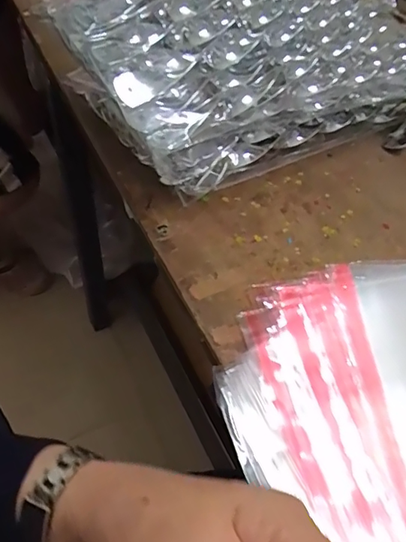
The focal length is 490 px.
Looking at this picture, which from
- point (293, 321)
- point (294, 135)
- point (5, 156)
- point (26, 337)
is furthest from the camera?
point (26, 337)

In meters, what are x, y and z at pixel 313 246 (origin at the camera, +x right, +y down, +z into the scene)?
(0.091, -0.020, 0.404)

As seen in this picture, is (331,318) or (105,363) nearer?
(331,318)

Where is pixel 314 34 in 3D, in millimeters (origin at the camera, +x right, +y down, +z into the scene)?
(98, -209, 431)

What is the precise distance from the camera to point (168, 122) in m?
0.349

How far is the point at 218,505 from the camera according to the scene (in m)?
0.180

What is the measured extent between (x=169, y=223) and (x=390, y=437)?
22.9 centimetres

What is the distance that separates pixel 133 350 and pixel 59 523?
3.087 ft

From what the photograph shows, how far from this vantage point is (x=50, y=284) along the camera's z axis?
1143mm

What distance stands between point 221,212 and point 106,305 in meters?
0.729

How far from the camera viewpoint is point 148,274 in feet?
3.401

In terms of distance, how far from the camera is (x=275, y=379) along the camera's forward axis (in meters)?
0.320

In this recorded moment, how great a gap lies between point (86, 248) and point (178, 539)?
0.985 metres

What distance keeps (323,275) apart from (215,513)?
0.223 meters

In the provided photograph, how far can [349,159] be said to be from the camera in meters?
0.480

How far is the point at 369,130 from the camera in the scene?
0.503 meters

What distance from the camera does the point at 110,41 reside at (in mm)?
372

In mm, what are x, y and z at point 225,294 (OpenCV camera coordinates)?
(17, 18, 367)

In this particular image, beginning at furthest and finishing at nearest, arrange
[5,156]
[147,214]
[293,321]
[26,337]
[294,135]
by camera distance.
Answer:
[26,337]
[5,156]
[294,135]
[147,214]
[293,321]

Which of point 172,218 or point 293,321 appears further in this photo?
point 172,218

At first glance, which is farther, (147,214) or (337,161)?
(337,161)

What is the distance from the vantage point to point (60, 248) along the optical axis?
111.9cm

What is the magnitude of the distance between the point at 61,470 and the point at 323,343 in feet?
0.626
